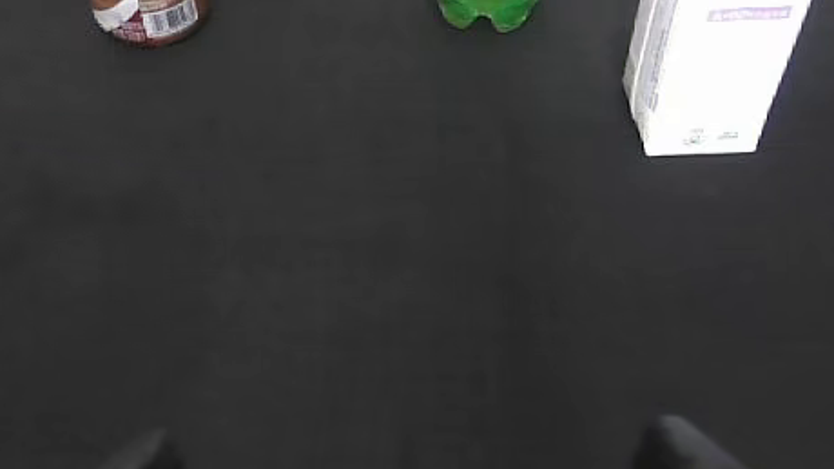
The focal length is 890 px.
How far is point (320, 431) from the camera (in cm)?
29.9
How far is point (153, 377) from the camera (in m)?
0.314
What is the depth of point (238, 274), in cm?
34.1
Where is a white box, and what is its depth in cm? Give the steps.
Pixel: (724, 26)
Endpoints: (638, 11), (795, 46)
Size in the image = √((795 − 638)² + (46 − 11)²) = 161 px
True size ≈ 6.3 cm
Depth = focal length × true size ÷ size in the image = 890 × 6.3 ÷ 161 = 34.8 cm
